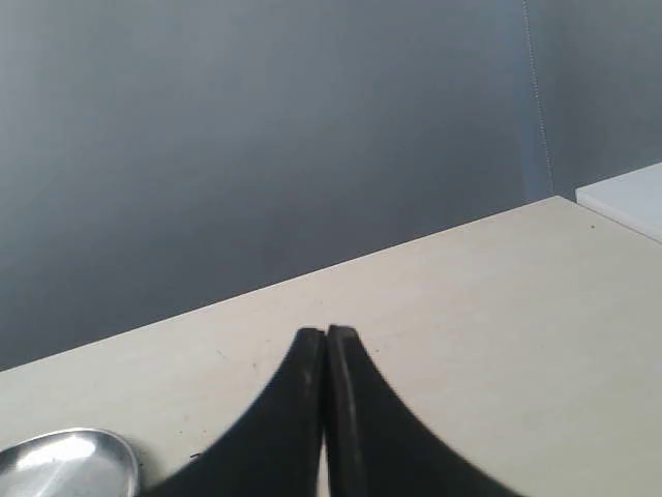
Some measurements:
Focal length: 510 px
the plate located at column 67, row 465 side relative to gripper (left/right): left
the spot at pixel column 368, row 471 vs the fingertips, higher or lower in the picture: lower
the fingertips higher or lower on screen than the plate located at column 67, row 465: higher
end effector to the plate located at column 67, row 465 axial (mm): 244
